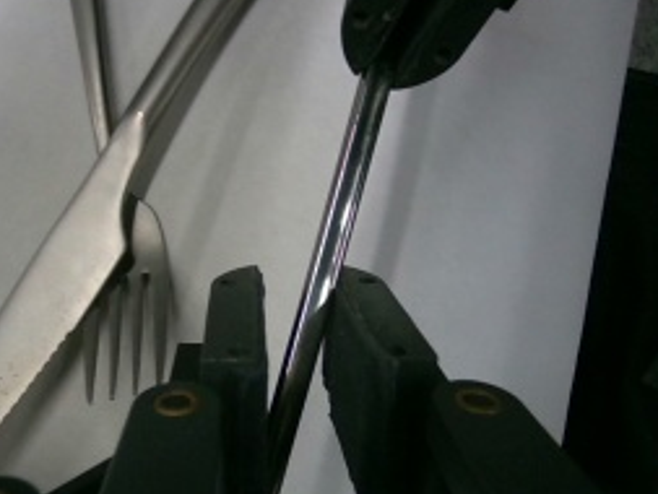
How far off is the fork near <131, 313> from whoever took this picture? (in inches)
approximately 5.8 in
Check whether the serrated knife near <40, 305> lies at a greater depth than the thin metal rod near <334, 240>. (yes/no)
yes
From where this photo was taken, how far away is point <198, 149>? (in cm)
approximately 16.5 cm
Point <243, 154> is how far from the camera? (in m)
approximately 0.167 m
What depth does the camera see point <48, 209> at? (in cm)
approximately 15.4 cm
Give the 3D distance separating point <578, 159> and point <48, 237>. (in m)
approximately 0.157 m
